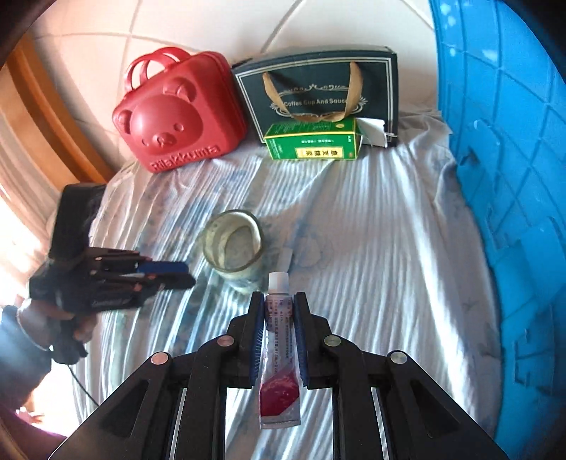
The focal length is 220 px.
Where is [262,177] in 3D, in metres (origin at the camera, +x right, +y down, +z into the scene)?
(-0.028, -0.109, 0.364)

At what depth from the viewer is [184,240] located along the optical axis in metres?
0.33

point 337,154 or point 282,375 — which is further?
point 337,154

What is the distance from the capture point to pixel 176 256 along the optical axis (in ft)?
1.03

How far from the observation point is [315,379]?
0.06m

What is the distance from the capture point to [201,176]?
42.4 cm

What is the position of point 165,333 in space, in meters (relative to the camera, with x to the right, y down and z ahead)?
(-0.148, 0.121, 0.241)

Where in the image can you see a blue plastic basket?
(502, 177)

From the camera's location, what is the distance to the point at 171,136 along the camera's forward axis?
364 mm

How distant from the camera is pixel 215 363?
0.06 m

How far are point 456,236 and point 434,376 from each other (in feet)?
0.55

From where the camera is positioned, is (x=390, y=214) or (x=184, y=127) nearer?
(x=390, y=214)

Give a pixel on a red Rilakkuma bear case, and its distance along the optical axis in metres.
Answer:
(177, 117), 0.331 metres

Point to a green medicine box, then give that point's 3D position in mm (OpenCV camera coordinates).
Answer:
(311, 143), at (54, -159, 330)

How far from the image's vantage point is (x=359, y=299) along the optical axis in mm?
210

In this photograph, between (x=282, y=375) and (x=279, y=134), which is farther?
(x=279, y=134)

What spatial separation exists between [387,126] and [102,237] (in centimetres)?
67.9

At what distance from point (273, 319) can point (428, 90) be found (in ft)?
2.15

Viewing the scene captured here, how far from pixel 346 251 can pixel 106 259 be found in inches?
10.66

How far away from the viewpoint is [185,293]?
0.884 feet
